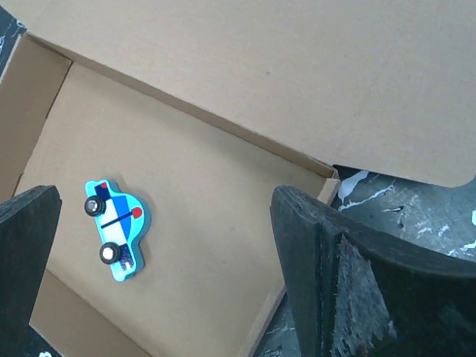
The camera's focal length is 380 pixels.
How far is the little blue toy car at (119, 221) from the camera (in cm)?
29.0
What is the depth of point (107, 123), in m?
0.332
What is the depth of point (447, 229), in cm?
22.2
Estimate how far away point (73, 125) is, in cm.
34.7
